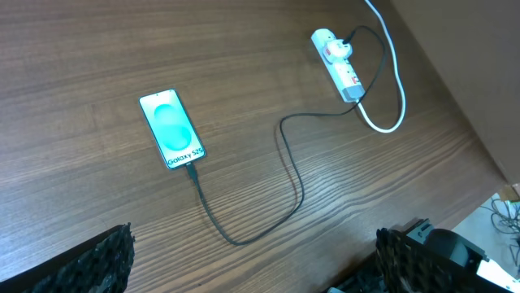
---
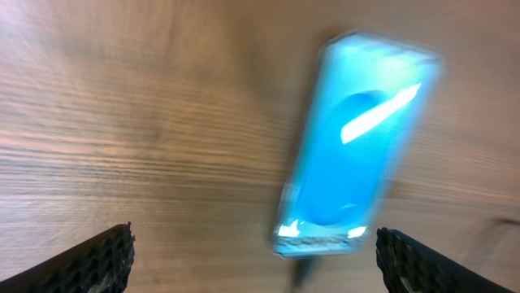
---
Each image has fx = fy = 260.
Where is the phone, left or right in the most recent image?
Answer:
right
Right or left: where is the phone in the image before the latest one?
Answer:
left
